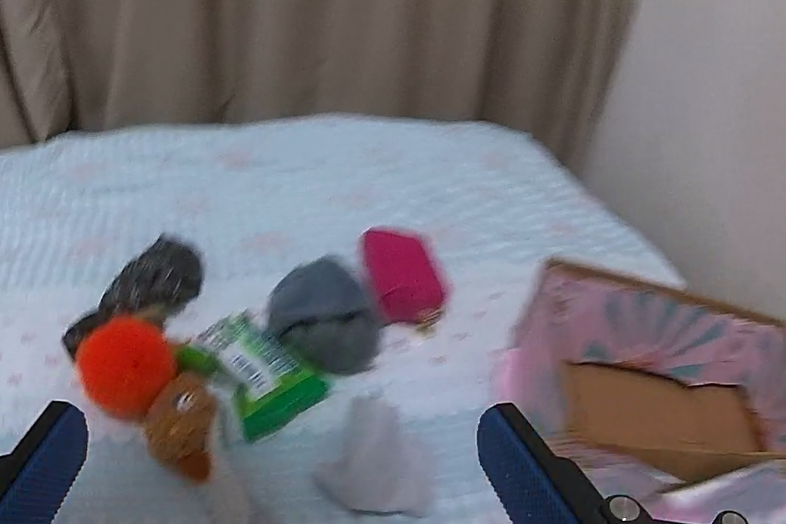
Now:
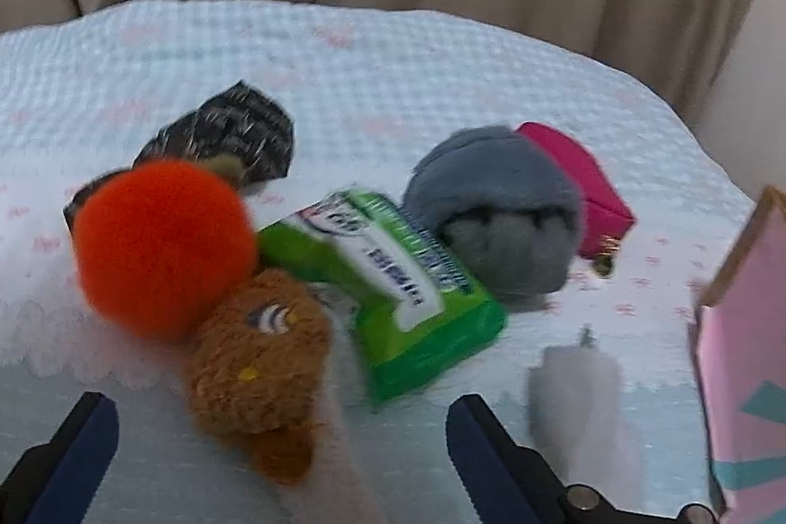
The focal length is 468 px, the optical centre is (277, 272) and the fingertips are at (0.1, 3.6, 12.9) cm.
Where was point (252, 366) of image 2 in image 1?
[175, 426]
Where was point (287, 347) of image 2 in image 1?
[191, 415]
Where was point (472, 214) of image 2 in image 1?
[299, 325]
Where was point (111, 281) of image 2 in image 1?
[101, 390]
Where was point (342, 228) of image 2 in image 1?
[219, 346]
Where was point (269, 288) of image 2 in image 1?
[183, 384]
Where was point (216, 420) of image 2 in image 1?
[160, 454]
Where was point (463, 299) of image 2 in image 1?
[293, 377]
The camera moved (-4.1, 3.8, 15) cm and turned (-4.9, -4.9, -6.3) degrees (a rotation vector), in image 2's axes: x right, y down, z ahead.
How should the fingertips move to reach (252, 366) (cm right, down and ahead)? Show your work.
In image 1: (175, 426)
Lens distortion: too large to triangulate
Depth by eye ≈ 13.8 cm
Right of the camera = (x − centre x) × depth ÷ focal length = (252 − 277) × 13.8 ÷ 468 = -0.7 cm
Down from the camera = (y − centre y) × depth ÷ focal length = (366 − 272) × 13.8 ÷ 468 = 2.8 cm
Offset = (right, down, depth) − fingertips = (-0.7, 2.8, 13.8) − (0.1, 3.6, 12.9) = (-0.8, -0.8, 0.9) cm
Is that point where the fingertips would close? maybe
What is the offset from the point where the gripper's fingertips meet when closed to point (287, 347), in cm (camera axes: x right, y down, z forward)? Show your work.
In image 1: (191, 415)
Lens distortion: too large to triangulate
Depth by eye ≈ 14.2 cm
Right of the camera = (x − centre x) × depth ÷ focal length = (287 − 277) × 14.2 ÷ 468 = 0.3 cm
Down from the camera = (y − centre y) × depth ÷ focal length = (347 − 272) × 14.2 ÷ 468 = 2.3 cm
Offset = (right, down, depth) − fingertips = (0.3, 2.3, 14.2) − (0.1, 3.6, 12.9) = (0.2, -1.3, 1.3) cm
Is that point where the fingertips would close? no
